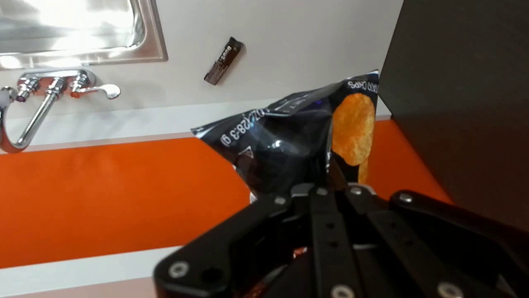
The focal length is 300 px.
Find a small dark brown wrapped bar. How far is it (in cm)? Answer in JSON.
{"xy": [225, 61], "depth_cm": 69.1}
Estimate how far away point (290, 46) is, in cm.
69.7
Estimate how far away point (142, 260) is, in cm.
28.1
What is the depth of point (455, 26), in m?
0.556
